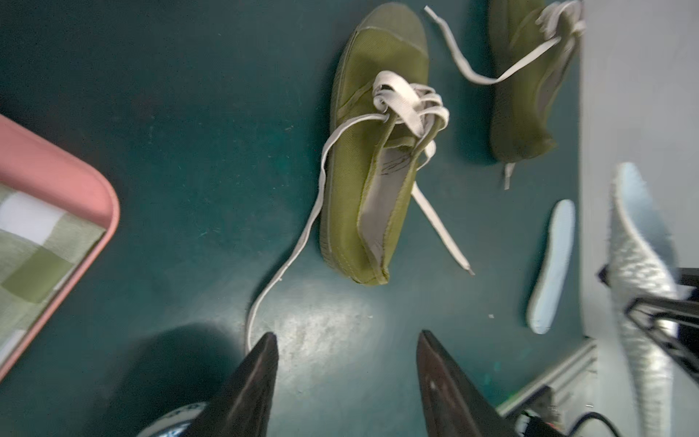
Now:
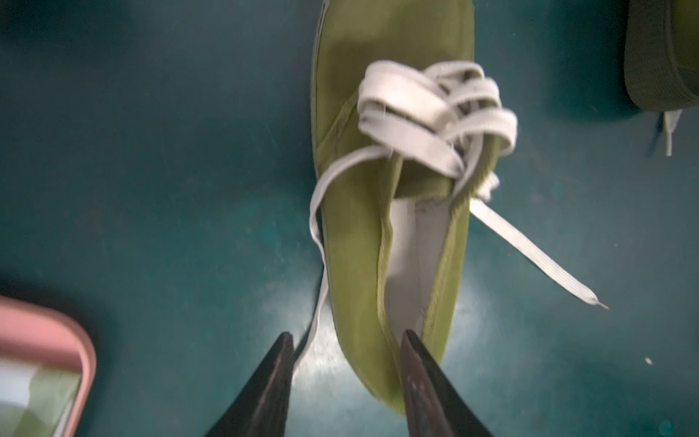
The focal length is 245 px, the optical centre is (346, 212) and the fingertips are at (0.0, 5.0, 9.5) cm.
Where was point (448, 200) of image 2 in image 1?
[410, 155]
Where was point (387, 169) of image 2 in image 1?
[382, 129]
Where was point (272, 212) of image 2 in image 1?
[288, 149]
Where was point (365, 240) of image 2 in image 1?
[356, 174]
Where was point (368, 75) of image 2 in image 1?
[382, 75]
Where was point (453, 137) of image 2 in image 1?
[421, 115]
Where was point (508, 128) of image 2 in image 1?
[445, 116]
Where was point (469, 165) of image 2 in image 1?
[425, 131]
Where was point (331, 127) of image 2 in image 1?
[348, 100]
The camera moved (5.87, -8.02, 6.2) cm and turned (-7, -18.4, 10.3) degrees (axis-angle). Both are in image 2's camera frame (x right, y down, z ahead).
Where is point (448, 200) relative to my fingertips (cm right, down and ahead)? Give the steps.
Same point in image 1: (410, 155)
Lens distortion: small
Without the rotation = (410, 155) rotated by (7, 18.4, -10.3) degrees = (493, 90)
Parallax in y = 90 − 200 = -110 px
Pixels from centre = 90 − 212 = -122 px
Depth = (focal length × move down − pixels from centre × move ahead) / parallax = (245 × (-8.02) − (-122) × 6.2) / (-110) = (-1964.9 − (-756.4)) / (-110) = -1208.5 / (-110) = 11.0 cm
Right of the camera = (x − centre x) × depth / focal length = (448 − 346) × 11.0 / 245 = 4.6 cm
Down from the camera = (y − centre y) × depth / focal length = (200 − 212) × 11.0 / 245 = -0.5 cm
From the fingertips = (right, down, depth) − fingertips = (4.6, -0.5, 11.0) − (0.0, 5.0, 9.5) = (4.6, -5.5, 1.5) cm
Would the fingertips close on that exact spot? no
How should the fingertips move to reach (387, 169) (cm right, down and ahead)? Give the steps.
Same point in image 1: (382, 129)
Lens distortion: small
Without the rotation = (382, 129) rotated by (7, 18.4, -10.3) degrees = (452, 70)
Parallax in y = 70 − 169 = -99 px
Pixels from centre = 70 − 212 = -142 px
Depth = (focal length × move down − pixels from centre × move ahead) / parallax = (245 × (-8.02) − (-142) × 6.2) / (-99) = (-1964.9 − (-880.4)) / (-99) = -1084.5 / (-99) = 11.0 cm
Right of the camera = (x − centre x) × depth / focal length = (387 − 346) × 11.0 / 245 = 1.8 cm
Down from the camera = (y − centre y) × depth / focal length = (169 − 212) × 11.0 / 245 = -1.9 cm
From the fingertips = (right, down, depth) − fingertips = (1.8, -1.9, 11.0) − (0.0, 5.0, 9.5) = (1.8, -6.9, 1.5) cm
Would the fingertips close on that exact spot? no
